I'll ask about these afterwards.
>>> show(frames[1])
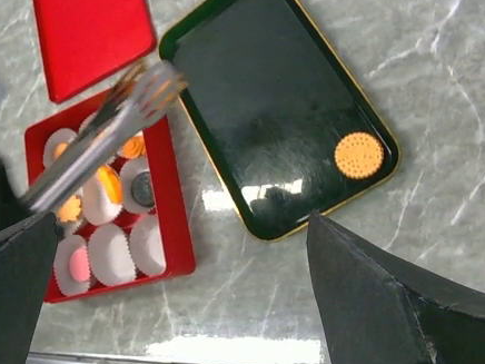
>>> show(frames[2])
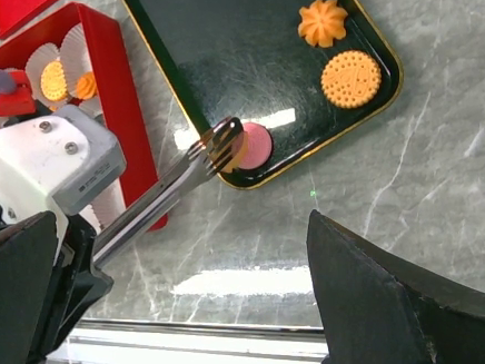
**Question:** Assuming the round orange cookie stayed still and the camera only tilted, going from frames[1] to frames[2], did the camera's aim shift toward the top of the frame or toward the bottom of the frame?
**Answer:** toward the bottom of the frame

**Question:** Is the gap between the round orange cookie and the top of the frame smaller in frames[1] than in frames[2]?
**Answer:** no

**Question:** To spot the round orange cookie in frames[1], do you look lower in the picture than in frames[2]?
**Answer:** yes

